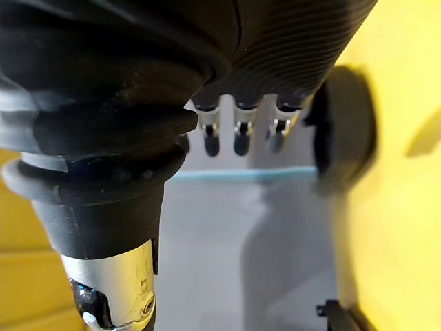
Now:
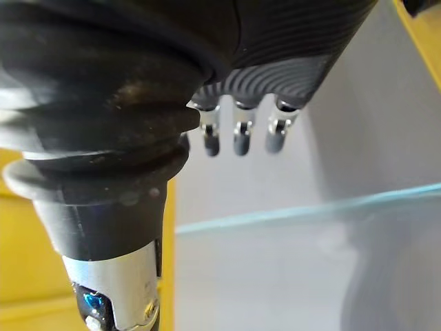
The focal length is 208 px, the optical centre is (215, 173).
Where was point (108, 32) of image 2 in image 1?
on the gripper
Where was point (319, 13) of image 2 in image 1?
on the gripper
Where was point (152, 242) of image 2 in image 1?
on the gripper
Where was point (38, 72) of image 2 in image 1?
on the gripper
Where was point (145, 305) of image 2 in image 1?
on the gripper
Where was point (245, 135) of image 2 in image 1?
on the gripper
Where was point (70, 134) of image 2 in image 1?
on the gripper
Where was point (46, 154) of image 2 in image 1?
on the gripper
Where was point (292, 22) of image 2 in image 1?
on the gripper
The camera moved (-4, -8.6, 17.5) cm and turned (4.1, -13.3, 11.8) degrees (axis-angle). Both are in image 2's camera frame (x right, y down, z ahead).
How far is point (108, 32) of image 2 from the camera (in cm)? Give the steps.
In image 1: it moves with the camera, so can't triangulate
Depth: about 4.1 cm
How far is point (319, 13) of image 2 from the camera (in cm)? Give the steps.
In image 1: it moves with the camera, so can't triangulate
Depth: about 7.7 cm
